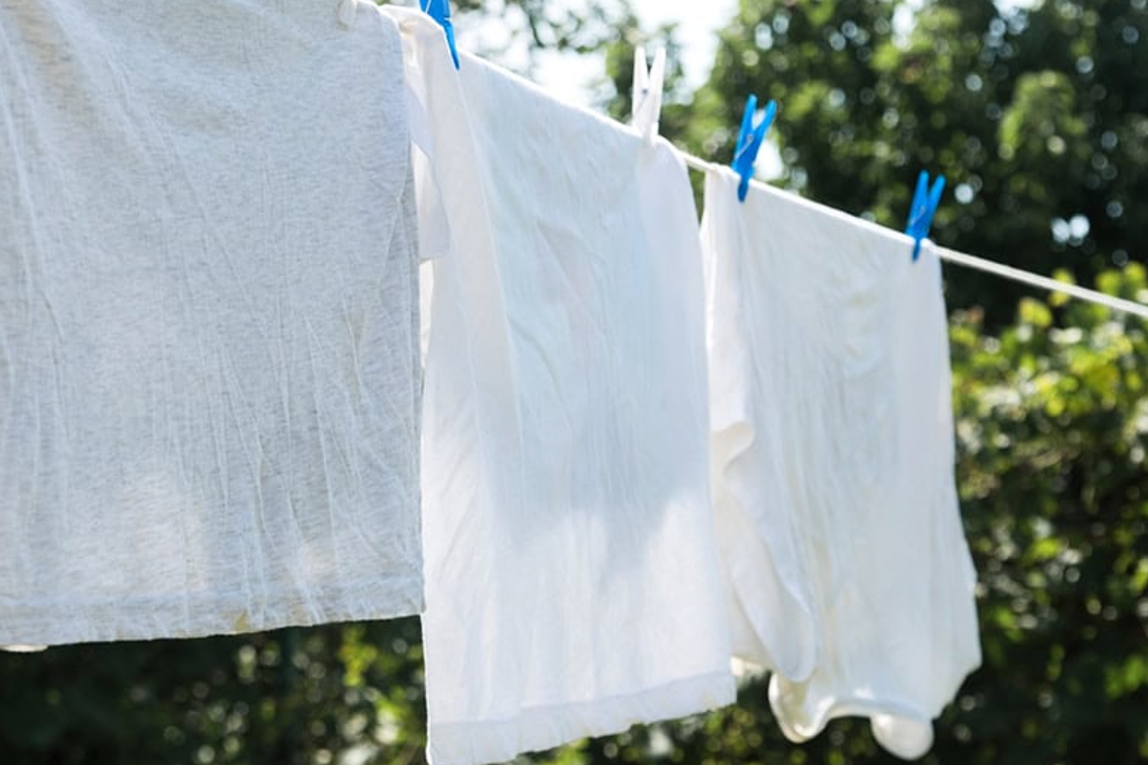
the white fabric garment at (x=560, y=428) measured length (cm):
39
